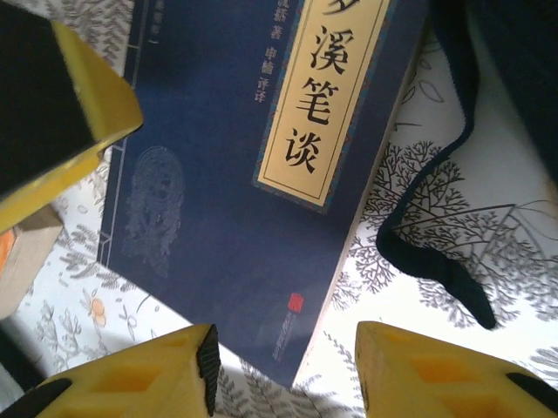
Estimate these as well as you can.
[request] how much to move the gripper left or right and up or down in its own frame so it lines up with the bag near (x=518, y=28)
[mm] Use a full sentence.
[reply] The sideways and vertical offset from the gripper's axis to the bag near (x=518, y=28) is 69 mm to the right and 78 mm up.
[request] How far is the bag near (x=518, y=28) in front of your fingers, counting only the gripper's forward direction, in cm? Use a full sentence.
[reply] Along the gripper's pointing direction, the bag near (x=518, y=28) lies ahead of the fingertips by 4.3 cm.
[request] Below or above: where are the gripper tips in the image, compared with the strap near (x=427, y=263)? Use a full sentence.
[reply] The gripper tips appear below the strap near (x=427, y=263) in the image.
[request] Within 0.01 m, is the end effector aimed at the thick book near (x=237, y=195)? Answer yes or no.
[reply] No
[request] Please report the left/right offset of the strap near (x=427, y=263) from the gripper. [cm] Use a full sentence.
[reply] Laterally, the strap near (x=427, y=263) lies away from the gripper tips by 5.2 cm to the right.
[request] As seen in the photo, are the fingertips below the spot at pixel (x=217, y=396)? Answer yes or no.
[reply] No.
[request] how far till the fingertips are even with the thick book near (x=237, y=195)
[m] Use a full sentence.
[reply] Moving straight along its axis, the tool tip reaches the level of the thick book near (x=237, y=195) after 0.064 m.
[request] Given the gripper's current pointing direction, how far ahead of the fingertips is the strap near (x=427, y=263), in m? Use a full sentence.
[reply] Ignoring sideways offset, the strap near (x=427, y=263) is ahead of the fingertips along the tool axis by 0.033 m.
